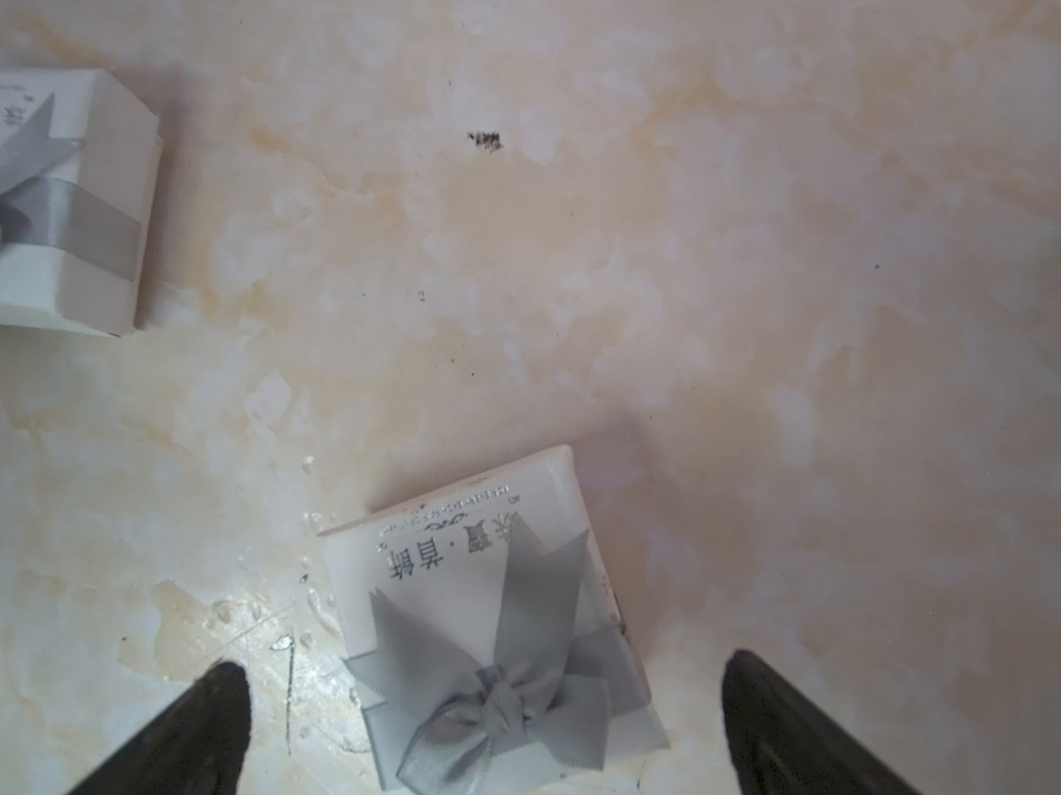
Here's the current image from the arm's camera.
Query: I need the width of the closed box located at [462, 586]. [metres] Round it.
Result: 0.07 m
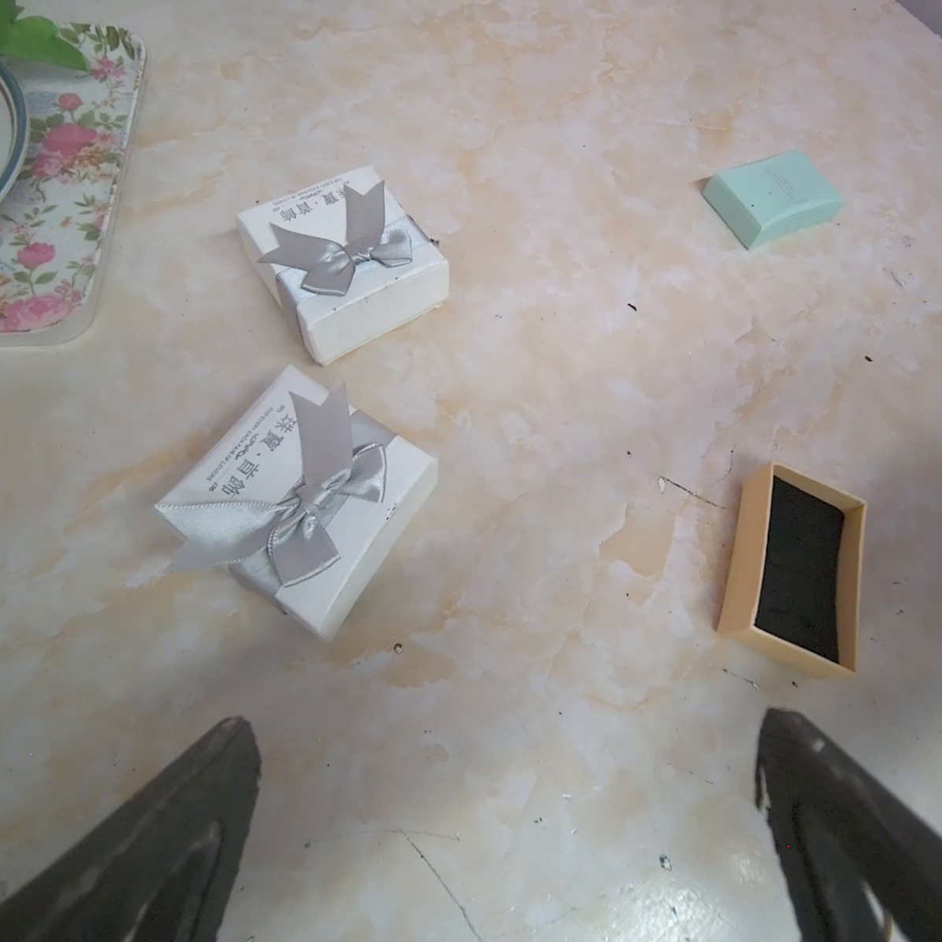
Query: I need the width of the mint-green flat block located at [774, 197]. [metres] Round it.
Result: 0.05 m
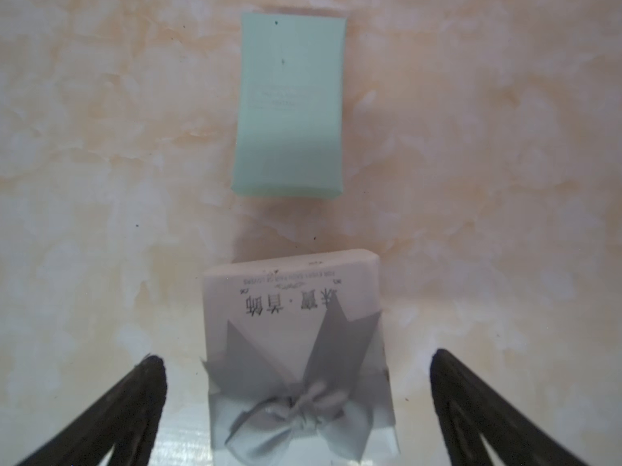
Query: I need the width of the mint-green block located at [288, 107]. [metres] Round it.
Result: 0.05 m
